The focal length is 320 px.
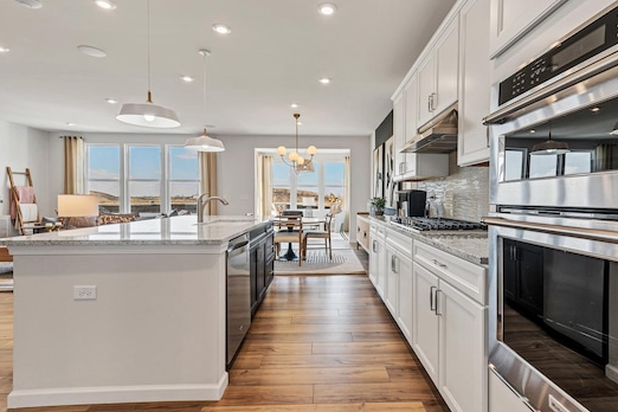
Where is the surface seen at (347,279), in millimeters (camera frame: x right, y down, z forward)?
(556, 1031, 4383)

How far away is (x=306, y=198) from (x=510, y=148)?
8299mm

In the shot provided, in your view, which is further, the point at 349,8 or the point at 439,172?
the point at 439,172

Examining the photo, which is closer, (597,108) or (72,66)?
(597,108)

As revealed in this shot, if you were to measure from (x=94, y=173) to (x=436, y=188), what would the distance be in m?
8.19

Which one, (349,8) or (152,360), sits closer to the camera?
(152,360)

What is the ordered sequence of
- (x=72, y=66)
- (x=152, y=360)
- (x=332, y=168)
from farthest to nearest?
1. (x=332, y=168)
2. (x=72, y=66)
3. (x=152, y=360)

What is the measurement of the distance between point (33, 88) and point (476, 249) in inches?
241

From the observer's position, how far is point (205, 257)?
190cm

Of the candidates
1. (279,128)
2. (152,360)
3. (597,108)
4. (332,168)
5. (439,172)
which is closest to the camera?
(597,108)

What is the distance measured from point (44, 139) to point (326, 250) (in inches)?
279

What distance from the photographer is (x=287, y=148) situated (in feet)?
26.3

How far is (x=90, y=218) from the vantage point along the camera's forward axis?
20.7 feet

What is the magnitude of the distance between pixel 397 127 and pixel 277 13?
1715mm

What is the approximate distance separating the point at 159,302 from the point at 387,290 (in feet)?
6.43

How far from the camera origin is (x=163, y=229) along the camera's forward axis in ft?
8.12

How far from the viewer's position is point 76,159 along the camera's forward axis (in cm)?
786

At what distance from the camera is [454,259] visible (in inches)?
58.4

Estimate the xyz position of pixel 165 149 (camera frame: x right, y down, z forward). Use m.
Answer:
(-3.47, -1.38, 8.04)

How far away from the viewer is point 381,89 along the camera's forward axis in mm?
4398

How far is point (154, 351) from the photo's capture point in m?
1.90

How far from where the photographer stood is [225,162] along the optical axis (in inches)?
309

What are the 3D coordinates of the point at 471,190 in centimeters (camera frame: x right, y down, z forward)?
(137, -13, 253)
